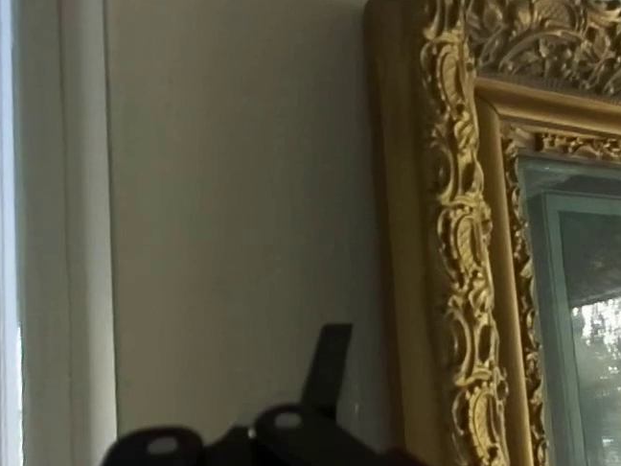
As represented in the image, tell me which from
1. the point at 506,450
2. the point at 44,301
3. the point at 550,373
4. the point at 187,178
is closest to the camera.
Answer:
the point at 506,450

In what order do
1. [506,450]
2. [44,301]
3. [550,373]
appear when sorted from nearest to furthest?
[506,450] → [550,373] → [44,301]

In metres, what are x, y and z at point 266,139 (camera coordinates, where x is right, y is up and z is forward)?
(-0.015, 0.034, 0.265)

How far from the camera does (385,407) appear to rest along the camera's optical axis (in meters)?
0.26

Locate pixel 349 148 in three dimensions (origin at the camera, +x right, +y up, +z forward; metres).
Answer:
(0.016, 0.033, 0.277)

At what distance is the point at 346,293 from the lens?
26.6cm

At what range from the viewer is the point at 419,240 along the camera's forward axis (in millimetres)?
240

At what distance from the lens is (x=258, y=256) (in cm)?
25.6

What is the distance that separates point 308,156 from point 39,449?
0.19m

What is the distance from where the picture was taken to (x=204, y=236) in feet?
0.82

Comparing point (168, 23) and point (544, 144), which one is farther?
point (544, 144)

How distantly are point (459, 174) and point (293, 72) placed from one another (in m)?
0.08

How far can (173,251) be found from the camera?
9.66 inches

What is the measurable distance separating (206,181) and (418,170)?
0.243 feet

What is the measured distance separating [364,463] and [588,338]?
0.737 ft

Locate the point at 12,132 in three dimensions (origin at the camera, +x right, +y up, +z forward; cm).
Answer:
(-14.3, 4.9, 37.2)

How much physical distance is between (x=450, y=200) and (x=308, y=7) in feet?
0.34

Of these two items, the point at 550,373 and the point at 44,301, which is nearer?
the point at 550,373

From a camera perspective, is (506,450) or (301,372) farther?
(301,372)

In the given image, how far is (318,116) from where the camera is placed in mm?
275

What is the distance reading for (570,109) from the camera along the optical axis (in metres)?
0.29

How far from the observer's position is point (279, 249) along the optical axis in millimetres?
259

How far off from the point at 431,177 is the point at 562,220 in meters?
0.09
